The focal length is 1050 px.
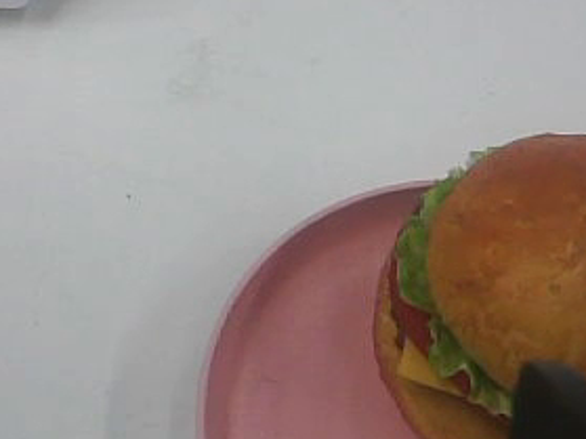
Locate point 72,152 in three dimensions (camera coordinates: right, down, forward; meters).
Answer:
(-0.101, -0.031, 0.477)

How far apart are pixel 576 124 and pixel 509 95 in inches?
1.33

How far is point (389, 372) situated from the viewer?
37.6 centimetres

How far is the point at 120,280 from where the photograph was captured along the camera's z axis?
0.431 m

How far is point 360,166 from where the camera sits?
1.563 feet

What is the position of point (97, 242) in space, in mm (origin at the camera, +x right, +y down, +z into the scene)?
(-83, 10, 443)

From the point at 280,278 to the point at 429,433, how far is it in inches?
3.24

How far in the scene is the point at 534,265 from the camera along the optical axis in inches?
12.70

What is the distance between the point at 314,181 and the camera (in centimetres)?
47.0

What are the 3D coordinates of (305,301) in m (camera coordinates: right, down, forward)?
(0.005, 0.032, 0.415)

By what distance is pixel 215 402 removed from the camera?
0.378 meters

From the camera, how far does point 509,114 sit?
503mm

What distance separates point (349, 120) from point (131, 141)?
10.3 cm

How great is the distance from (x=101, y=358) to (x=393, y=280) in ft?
0.393

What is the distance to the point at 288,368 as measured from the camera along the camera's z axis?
39.9 centimetres

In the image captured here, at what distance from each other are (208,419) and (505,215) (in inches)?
4.88

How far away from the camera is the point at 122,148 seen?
479 mm

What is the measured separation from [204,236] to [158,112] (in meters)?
0.079
